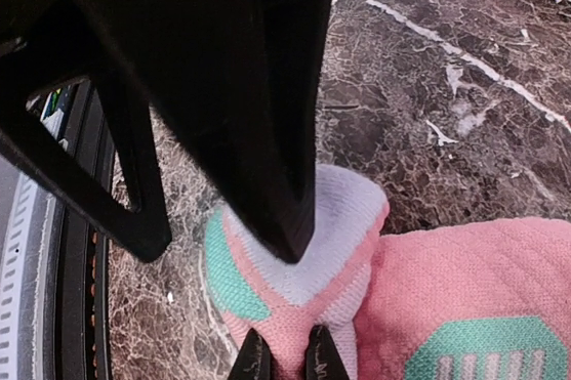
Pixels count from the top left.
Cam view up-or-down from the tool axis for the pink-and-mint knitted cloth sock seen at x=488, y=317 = up
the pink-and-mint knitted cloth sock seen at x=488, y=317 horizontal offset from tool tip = 59 millimetres to the right
